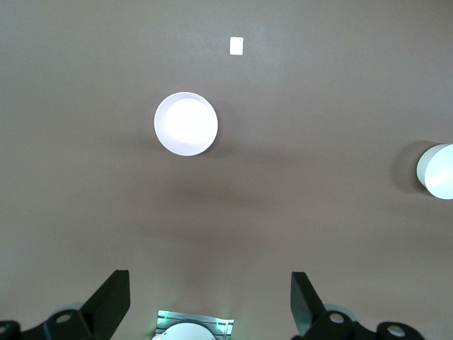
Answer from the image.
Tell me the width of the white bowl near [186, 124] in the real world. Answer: 12.5 cm or so.
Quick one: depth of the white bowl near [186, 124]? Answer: That's 56.2 cm.
